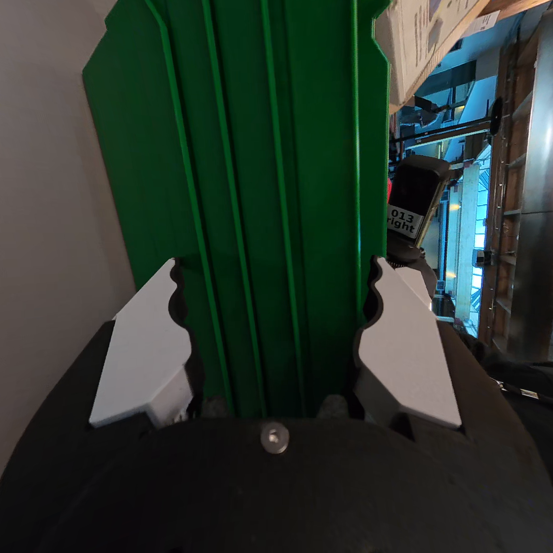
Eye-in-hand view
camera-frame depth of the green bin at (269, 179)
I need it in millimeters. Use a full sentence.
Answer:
Looking through the camera, the green bin at (269, 179) is about 113 mm away.
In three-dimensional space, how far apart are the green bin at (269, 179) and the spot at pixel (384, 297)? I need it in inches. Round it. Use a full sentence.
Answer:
distance from the green bin at (269, 179) to the spot at pixel (384, 297) is roughly 3 in
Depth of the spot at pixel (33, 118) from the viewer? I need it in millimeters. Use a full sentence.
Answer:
Looking through the camera, the spot at pixel (33, 118) is about 142 mm away.
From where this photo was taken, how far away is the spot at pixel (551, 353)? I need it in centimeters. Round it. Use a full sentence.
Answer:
The z-distance from the camera to the spot at pixel (551, 353) is 308 cm.
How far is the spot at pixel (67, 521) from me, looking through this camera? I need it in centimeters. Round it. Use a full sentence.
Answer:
In this image, the depth of the spot at pixel (67, 521) is roughly 4 cm.
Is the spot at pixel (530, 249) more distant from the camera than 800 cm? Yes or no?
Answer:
No.
